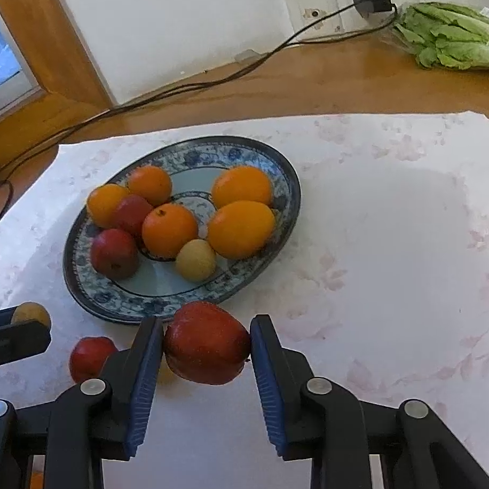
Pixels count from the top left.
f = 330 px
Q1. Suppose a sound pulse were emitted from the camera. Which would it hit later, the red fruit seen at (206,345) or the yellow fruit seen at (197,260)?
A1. the yellow fruit

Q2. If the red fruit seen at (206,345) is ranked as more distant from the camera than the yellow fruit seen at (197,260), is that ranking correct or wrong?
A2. wrong

